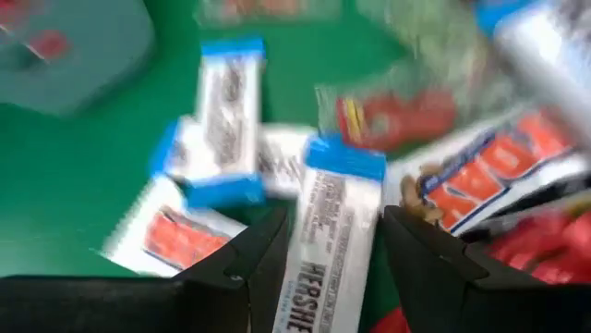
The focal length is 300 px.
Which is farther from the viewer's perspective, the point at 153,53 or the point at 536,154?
the point at 153,53

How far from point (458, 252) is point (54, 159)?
8.61 inches

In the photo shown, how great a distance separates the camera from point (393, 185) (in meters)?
0.116

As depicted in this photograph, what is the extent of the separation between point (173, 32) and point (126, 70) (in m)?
0.036

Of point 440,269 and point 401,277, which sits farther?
point 401,277

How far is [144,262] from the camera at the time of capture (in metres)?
0.128

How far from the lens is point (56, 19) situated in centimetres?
13.1

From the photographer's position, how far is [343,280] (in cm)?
10.2

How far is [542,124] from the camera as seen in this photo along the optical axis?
9.3 centimetres

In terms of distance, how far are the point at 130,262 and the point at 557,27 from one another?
0.181 meters

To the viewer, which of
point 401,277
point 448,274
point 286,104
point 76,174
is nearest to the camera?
point 448,274

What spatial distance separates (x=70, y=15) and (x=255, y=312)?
0.152 m

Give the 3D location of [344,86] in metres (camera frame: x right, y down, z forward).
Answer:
(0.021, -0.038, 0.135)

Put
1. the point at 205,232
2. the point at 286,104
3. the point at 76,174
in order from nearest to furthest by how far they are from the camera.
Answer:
the point at 205,232 < the point at 286,104 < the point at 76,174

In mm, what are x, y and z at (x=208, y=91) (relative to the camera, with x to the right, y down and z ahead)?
(-45, -39, 149)

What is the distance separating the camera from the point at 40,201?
0.175m

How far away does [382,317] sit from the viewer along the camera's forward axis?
110mm

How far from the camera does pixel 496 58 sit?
0.360 feet

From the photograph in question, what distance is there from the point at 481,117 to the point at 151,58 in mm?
178

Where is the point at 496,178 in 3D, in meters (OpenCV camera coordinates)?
(0.062, 0.003, 0.093)

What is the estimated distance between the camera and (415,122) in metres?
0.121

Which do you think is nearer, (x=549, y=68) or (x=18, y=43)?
(x=549, y=68)
